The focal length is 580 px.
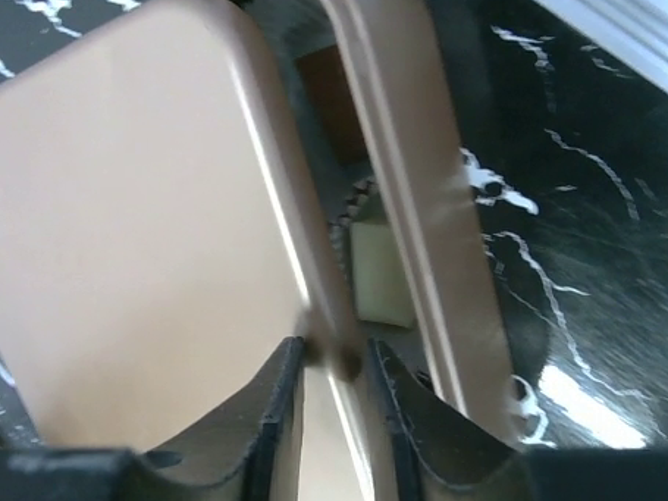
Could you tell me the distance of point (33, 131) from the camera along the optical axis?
175mm

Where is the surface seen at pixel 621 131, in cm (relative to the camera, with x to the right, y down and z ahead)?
(8.3, -3.4, 16.5)

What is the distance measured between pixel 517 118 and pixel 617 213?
0.042 meters

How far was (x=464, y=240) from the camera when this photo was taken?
0.581 feet

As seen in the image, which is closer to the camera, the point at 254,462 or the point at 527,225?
the point at 254,462

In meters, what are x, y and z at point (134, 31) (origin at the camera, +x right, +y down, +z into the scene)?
(-0.049, -0.053, 0.143)

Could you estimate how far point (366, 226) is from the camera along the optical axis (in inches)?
6.94

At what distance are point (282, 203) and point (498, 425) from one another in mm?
104

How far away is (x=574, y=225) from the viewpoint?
0.180 meters

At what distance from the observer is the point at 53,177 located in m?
0.177

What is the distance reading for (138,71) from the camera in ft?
0.478

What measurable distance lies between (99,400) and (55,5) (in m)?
0.169

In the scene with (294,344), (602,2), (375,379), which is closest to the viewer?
(375,379)

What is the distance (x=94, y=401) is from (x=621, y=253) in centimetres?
19.0

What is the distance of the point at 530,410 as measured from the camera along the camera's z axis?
0.207 meters

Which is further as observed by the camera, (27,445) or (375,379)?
(27,445)

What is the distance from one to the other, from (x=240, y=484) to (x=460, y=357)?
0.333 ft

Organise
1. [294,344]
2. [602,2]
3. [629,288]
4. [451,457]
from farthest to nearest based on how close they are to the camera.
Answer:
[629,288] → [602,2] → [294,344] → [451,457]

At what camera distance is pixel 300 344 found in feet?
0.457

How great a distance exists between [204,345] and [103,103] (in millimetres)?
72

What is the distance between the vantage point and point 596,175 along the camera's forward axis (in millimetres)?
172

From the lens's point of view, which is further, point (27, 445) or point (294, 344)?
point (27, 445)

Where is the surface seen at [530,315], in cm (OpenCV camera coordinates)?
(6.8, 2.2, 19.6)
